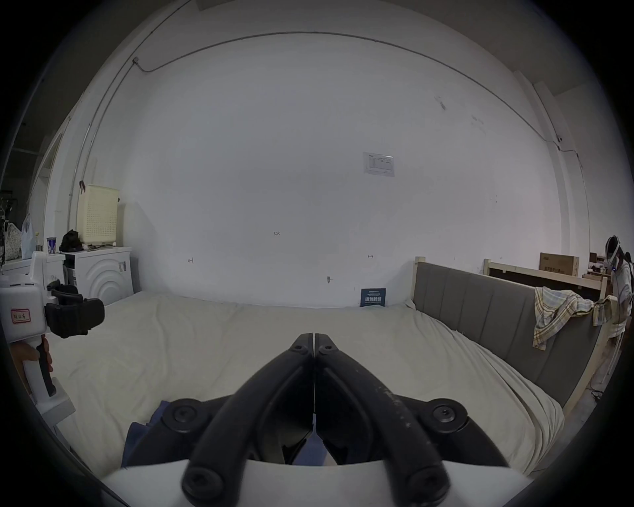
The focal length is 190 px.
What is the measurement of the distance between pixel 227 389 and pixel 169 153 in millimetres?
1661

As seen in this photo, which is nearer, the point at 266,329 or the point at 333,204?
the point at 266,329

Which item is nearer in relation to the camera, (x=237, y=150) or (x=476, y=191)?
(x=237, y=150)

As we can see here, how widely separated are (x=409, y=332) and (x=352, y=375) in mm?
855

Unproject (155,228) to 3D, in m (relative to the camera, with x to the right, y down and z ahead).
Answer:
(-1.272, -0.203, 1.098)

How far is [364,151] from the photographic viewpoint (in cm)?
114.4

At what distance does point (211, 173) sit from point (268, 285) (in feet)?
2.89

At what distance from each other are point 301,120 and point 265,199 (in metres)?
0.64

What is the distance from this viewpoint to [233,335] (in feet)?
2.28

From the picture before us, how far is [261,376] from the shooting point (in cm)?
6.4

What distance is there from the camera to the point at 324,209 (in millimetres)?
1158

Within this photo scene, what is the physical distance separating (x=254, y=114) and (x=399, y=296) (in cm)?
169.2

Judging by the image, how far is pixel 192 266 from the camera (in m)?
1.14

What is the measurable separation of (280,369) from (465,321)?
2.885ft

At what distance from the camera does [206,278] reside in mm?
1148

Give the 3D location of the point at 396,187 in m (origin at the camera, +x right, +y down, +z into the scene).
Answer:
(0.549, -0.463, 1.173)

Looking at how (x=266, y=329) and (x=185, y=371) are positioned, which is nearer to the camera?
(x=185, y=371)

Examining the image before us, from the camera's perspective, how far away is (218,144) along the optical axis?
108.7 cm

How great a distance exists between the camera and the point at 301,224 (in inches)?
45.58

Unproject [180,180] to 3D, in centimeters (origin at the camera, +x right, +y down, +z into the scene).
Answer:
(-102.2, -55.4, 108.8)

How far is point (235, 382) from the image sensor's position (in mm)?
431

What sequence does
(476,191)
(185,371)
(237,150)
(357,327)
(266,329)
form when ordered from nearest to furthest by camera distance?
(185,371), (266,329), (357,327), (237,150), (476,191)

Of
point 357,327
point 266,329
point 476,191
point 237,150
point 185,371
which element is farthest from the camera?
point 476,191
